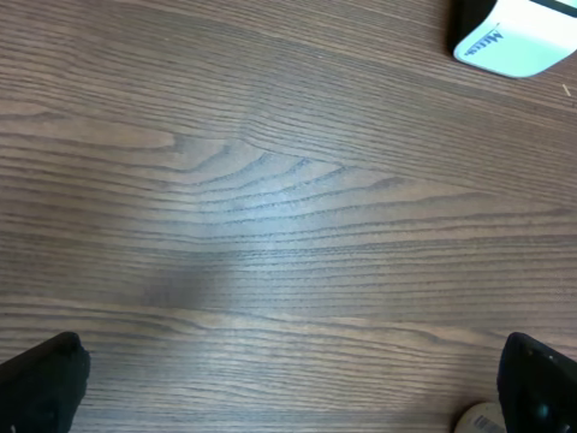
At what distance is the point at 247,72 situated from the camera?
29.3cm

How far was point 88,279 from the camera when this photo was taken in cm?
25.8

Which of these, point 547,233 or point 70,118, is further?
point 547,233

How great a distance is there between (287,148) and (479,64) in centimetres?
19.0

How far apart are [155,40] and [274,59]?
8.8 cm

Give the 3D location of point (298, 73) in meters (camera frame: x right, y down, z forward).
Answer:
(0.008, -0.111, 0.305)

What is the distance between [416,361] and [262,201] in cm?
18.6

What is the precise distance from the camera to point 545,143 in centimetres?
37.3

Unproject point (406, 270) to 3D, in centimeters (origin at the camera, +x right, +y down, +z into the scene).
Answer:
(9.8, 4.5, 32.7)

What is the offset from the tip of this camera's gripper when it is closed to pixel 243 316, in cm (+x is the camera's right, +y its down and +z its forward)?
(-2.9, 4.0, 19.2)

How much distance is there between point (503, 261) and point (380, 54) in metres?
0.212

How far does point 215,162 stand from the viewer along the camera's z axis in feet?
0.933

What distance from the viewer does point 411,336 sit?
0.327 m

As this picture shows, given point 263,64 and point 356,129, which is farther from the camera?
point 356,129

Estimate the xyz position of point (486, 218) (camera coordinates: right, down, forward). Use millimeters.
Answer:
(176, 2, 352)

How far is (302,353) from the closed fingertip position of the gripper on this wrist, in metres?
0.217

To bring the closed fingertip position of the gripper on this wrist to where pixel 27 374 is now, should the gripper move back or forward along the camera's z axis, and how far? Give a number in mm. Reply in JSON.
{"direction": "back", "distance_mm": 22}

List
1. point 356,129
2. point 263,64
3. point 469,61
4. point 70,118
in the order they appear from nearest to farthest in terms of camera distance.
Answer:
point 70,118
point 263,64
point 356,129
point 469,61

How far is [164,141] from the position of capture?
0.275 m

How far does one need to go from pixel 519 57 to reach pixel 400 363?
273 mm

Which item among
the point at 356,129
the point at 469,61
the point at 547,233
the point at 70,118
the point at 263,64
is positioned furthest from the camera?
the point at 547,233

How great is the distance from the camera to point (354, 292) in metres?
0.313

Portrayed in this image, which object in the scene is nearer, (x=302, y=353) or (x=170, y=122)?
(x=170, y=122)

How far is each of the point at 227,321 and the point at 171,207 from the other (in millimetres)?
92

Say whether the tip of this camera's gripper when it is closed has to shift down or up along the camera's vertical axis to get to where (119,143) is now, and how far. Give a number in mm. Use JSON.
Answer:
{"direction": "up", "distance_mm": 84}

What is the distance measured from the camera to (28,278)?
0.811 feet

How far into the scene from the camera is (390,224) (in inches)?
12.75
